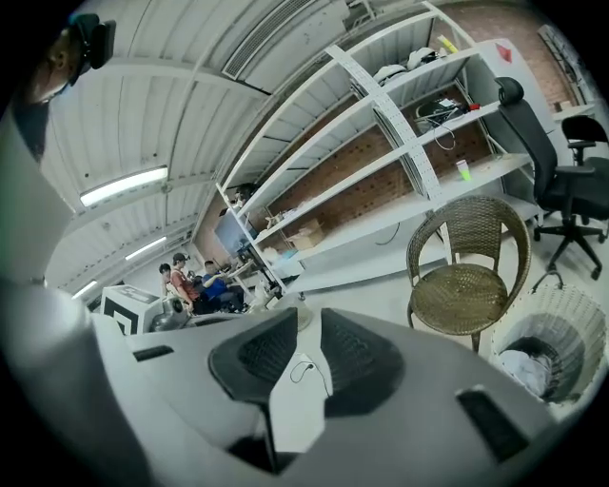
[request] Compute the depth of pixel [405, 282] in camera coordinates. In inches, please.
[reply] Around 44.8 in
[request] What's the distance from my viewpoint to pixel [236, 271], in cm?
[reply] Around 269.3 cm
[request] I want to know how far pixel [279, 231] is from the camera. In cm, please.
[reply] Around 240.9 cm
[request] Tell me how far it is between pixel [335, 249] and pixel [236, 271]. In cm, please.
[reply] Around 201.9 cm
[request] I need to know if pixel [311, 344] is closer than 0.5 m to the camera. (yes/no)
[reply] No
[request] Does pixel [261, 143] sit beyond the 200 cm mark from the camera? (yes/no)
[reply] No
